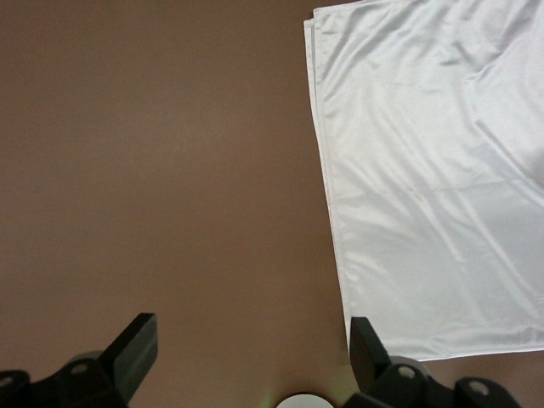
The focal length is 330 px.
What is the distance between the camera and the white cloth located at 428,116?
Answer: About 597 mm
